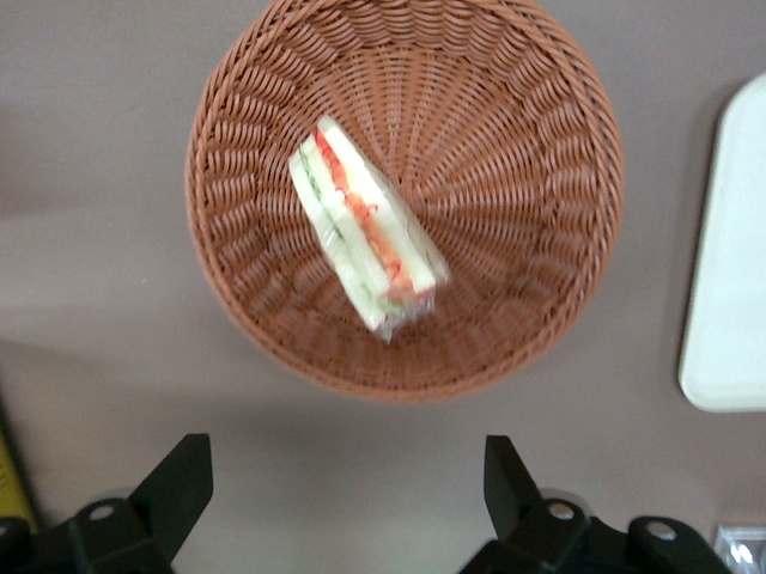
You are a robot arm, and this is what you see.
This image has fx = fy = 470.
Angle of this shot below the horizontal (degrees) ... 71°
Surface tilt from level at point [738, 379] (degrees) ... 1°
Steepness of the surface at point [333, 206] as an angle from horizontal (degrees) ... 42°
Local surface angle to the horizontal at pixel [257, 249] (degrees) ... 61°
